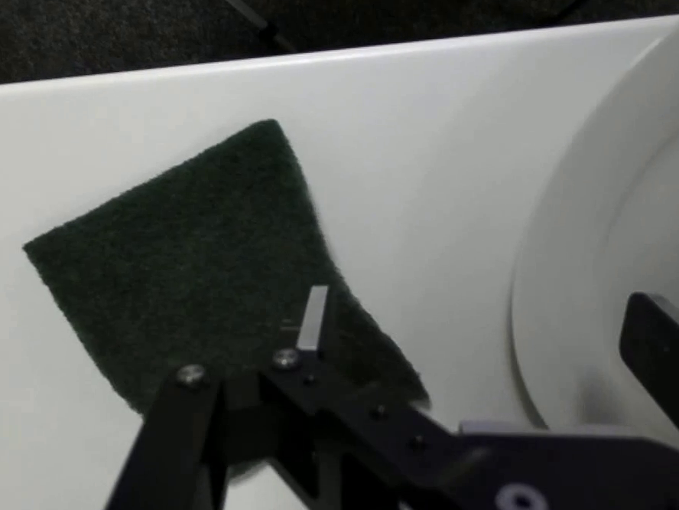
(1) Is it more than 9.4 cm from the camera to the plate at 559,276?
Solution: Yes
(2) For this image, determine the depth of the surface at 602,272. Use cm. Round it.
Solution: Around 21 cm
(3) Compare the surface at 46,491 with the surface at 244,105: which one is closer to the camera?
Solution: The surface at 244,105
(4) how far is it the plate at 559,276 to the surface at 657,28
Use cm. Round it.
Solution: Around 10 cm
